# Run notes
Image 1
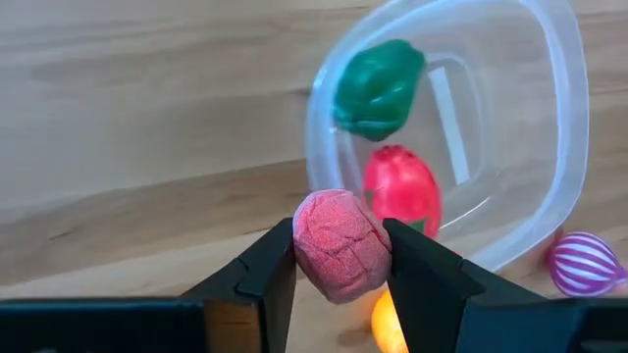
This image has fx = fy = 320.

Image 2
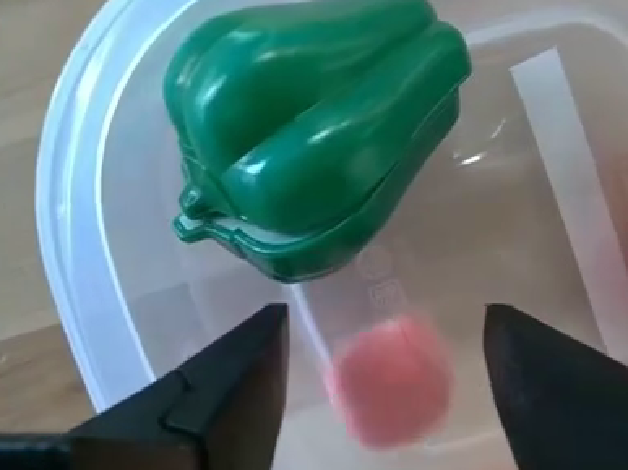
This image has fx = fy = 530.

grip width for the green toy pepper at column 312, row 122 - 2 inches
